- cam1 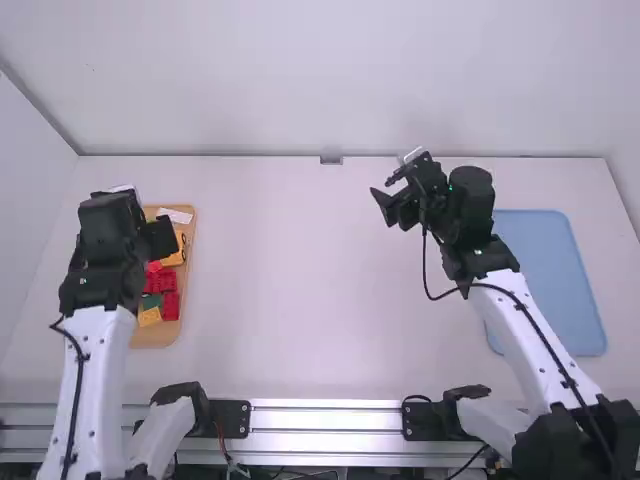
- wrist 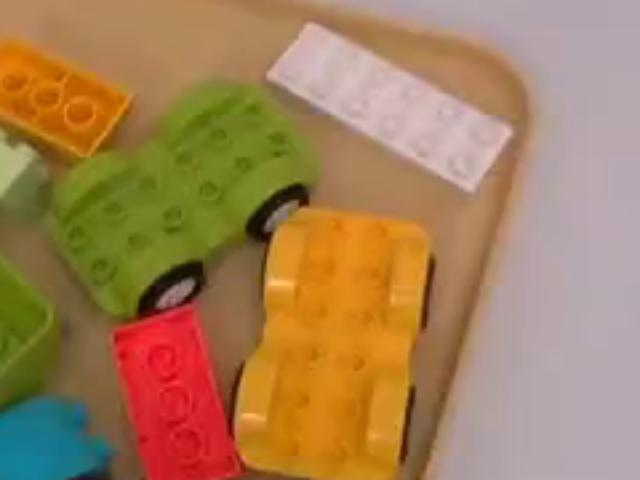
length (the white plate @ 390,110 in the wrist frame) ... 3.8 inches.
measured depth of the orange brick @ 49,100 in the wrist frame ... 16.1 inches.
